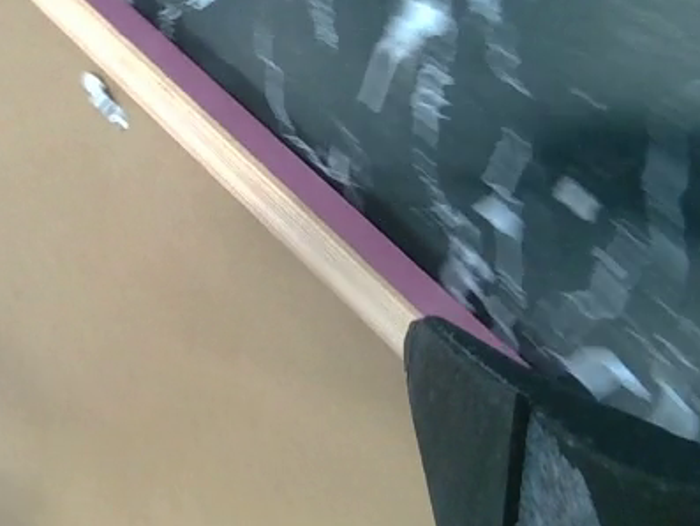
[request] Is pixel x=355, y=48 or is pixel x=489, y=373 the farther one from the camera?
[a] pixel x=355, y=48
[b] pixel x=489, y=373
[reply] a
[request] What's the z-distance of pixel x=0, y=371 from the camera?
[a] 54.7 cm
[b] 35.2 cm
[c] 22.6 cm
[reply] b
[request] Taking depth into account, what's the distance between pixel x=307, y=270 and pixel x=355, y=48?
[a] 10.4 cm
[b] 15.3 cm
[c] 7.1 cm
[reply] c
[request] Depth estimate for pixel x=307, y=270, please.
[a] 35.2 cm
[b] 12.6 cm
[c] 17.7 cm
[d] 25.0 cm
[reply] d
[request] Depth of pixel x=598, y=424 from the viewer?
[a] 30.9 cm
[b] 9.6 cm
[c] 55.6 cm
[d] 17.2 cm
[reply] b
